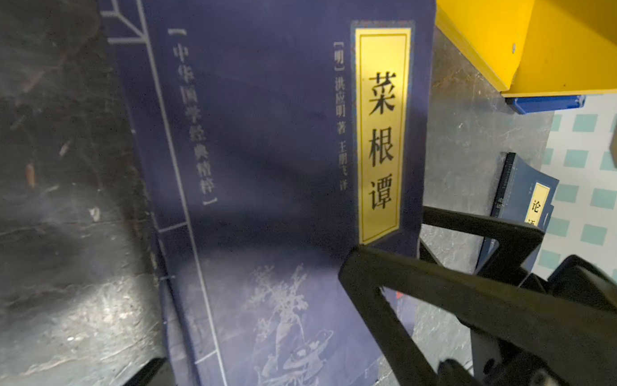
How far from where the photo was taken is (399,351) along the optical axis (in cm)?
11.1

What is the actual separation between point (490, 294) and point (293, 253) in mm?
71

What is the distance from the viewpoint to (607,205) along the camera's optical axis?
0.525 metres

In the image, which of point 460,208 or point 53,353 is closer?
point 53,353

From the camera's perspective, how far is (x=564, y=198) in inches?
22.26

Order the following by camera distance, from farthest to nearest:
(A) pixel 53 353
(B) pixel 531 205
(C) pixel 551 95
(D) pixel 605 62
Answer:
(B) pixel 531 205
(C) pixel 551 95
(D) pixel 605 62
(A) pixel 53 353

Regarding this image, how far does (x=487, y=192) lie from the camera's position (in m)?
0.388

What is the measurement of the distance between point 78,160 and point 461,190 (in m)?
0.338

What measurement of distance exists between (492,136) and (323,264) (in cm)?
32.4

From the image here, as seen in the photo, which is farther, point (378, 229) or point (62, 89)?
point (378, 229)

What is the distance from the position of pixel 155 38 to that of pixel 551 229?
0.709m

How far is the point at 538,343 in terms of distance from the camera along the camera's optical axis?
0.086 meters

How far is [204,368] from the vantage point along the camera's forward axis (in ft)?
0.369

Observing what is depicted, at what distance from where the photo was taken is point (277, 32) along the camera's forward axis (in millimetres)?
100

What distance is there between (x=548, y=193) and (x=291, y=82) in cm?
51.7

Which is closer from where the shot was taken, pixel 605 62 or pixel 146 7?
pixel 146 7

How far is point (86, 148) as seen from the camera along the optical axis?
0.103 meters

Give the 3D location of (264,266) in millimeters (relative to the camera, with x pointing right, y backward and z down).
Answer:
(-18, -119, 28)

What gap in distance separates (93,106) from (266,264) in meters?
0.081

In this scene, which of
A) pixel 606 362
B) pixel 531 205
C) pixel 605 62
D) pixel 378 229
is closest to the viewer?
pixel 606 362

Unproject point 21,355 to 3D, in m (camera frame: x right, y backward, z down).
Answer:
(-0.100, -0.099, 0.053)

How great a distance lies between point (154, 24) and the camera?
0.080 metres

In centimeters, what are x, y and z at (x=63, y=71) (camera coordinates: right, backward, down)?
(-8.0, -9.6, -3.7)
